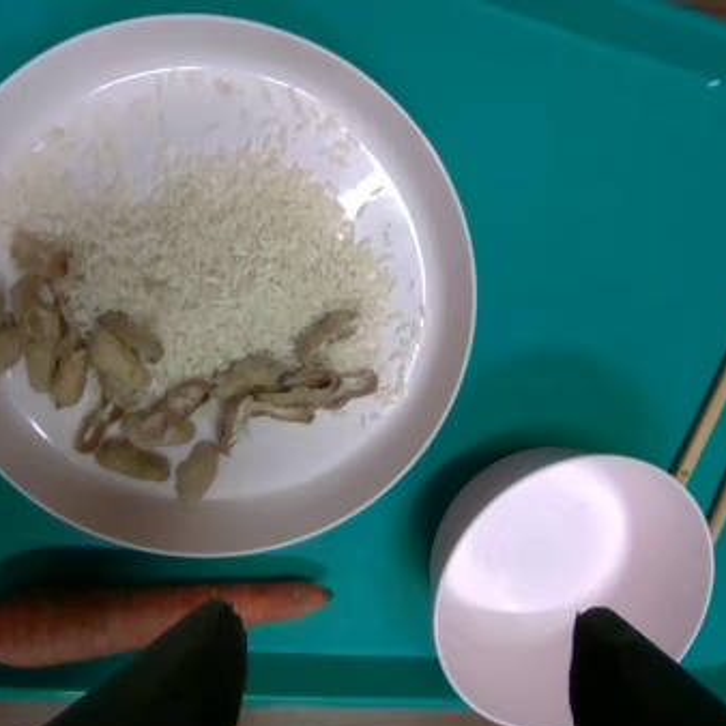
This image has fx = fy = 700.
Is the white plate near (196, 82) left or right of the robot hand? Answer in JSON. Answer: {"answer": "left"}
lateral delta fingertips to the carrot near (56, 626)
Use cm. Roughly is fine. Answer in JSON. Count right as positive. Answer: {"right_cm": -13}
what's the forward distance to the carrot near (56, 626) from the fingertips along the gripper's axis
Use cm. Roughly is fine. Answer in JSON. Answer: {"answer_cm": 12}
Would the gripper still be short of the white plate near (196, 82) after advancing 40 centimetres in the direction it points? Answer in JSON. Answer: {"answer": false}
